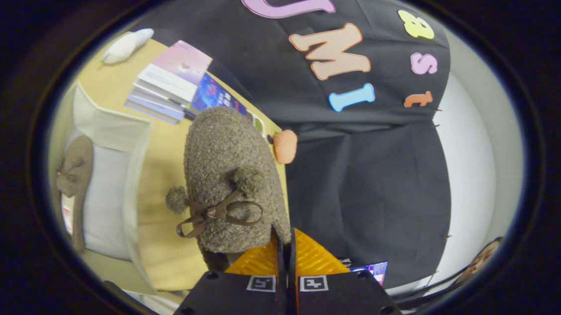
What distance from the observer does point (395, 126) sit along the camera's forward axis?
104.3cm

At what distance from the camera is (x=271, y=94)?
0.82 metres

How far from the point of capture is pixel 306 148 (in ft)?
4.31

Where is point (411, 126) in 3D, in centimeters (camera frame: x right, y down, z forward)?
(104.6, -32.6, 98.5)

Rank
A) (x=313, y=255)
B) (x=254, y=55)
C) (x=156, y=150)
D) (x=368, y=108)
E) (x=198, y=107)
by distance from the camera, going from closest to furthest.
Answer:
1. (x=313, y=255)
2. (x=156, y=150)
3. (x=198, y=107)
4. (x=254, y=55)
5. (x=368, y=108)

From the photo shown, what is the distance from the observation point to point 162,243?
0.707 feet

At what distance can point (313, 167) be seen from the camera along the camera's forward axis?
1.25m

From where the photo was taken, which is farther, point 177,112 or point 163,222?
point 177,112

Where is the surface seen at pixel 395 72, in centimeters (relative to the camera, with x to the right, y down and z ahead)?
(61.8, -57.2, 60.7)

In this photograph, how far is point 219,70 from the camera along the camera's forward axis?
2.053 ft

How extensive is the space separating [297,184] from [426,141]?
116.8cm

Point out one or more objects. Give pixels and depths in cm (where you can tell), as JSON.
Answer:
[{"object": "table", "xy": [160, 155], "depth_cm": 29.6}, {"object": "open storage box", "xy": [110, 130]}, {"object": "fuzzy shoe", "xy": [229, 180]}]

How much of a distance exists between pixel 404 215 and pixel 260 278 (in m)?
1.26

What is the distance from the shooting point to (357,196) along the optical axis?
1.06 m

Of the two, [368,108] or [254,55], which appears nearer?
[254,55]

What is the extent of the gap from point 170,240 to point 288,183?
1.10 m

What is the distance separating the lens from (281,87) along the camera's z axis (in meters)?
0.78

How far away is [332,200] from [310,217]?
0.23m
